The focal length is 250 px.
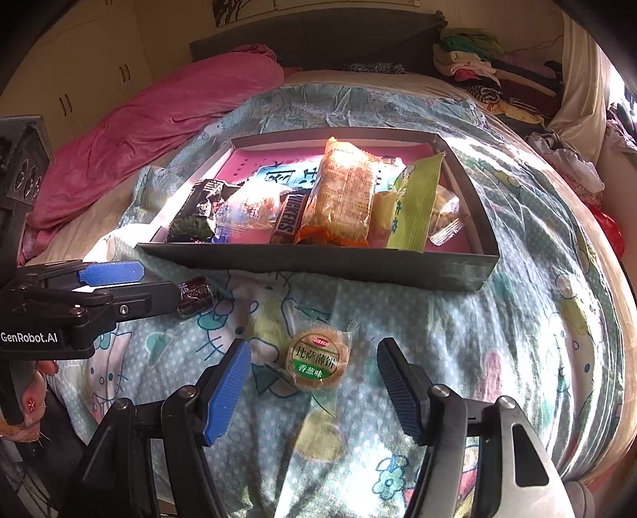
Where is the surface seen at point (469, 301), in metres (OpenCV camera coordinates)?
(0.111, 0.016, 0.151)

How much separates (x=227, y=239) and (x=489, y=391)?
22.1cm

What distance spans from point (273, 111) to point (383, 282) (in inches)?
22.16

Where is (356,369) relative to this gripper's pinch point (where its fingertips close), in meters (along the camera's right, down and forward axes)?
(0.024, 0.018, 0.011)

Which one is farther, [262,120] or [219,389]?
[262,120]

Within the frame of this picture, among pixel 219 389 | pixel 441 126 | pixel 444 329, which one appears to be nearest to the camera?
pixel 219 389

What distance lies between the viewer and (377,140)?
284 millimetres

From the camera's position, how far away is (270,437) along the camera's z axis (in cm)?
12.0

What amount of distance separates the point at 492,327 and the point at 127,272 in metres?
0.283

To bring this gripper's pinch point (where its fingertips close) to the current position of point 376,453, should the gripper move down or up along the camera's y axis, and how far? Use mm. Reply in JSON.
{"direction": "down", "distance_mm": 62}

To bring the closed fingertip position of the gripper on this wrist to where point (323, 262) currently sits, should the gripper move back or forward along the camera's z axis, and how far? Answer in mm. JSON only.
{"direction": "forward", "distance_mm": 33}

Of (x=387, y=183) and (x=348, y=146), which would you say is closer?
(x=348, y=146)

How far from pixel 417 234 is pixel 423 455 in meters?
0.129

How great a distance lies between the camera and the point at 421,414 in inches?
2.58

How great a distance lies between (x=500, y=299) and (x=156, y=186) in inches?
16.50

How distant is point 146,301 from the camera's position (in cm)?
10.7

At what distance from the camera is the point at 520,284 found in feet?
0.490

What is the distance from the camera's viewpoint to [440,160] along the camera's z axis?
0.440 feet

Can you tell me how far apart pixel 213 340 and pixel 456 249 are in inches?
7.57

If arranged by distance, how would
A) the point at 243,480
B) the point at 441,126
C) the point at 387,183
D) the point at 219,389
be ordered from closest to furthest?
the point at 219,389
the point at 243,480
the point at 387,183
the point at 441,126

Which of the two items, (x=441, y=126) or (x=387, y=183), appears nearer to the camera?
(x=387, y=183)

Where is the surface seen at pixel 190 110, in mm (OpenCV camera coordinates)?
(-366, -494, 520)

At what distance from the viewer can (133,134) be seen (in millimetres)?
418

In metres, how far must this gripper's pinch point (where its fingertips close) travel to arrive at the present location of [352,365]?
0.030

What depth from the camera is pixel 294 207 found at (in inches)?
7.67

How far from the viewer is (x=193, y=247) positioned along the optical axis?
17.3 centimetres

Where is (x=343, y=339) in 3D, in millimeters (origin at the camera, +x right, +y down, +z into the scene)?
(16, 34, 134)
